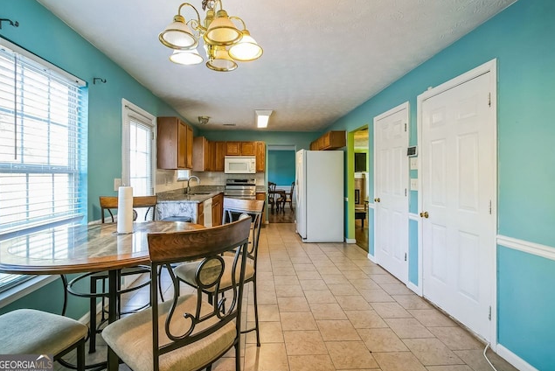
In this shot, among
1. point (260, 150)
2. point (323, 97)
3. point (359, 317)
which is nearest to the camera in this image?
point (359, 317)

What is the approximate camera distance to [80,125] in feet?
7.14

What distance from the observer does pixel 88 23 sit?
1.96 meters

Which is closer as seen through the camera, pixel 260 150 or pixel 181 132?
pixel 181 132

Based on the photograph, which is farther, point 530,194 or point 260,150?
point 260,150

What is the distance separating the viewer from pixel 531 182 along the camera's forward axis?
1577 millimetres

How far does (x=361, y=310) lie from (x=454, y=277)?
82 cm

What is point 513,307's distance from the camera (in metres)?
1.69

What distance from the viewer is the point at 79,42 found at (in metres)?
2.11

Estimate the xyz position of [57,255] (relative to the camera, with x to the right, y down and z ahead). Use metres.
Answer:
(-0.97, 0.31, 1.15)

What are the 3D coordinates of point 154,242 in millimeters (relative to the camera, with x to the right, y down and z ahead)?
(-400, 186, 850)

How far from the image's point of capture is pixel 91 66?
226 cm

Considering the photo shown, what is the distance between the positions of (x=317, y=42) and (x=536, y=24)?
1.40 meters

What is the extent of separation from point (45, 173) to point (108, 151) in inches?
28.3

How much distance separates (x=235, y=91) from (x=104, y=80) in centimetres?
154

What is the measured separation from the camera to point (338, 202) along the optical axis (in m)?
4.83

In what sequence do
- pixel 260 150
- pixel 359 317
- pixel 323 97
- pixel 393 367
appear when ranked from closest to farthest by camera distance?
pixel 393 367 < pixel 359 317 < pixel 323 97 < pixel 260 150

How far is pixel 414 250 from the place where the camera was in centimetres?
278

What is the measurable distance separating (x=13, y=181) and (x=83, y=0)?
123 centimetres

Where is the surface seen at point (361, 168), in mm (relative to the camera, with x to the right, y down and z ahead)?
(2817, -575, 8769)

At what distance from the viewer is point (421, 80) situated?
8.65 feet

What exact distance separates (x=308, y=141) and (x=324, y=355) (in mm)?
5523

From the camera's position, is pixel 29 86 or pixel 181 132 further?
pixel 181 132
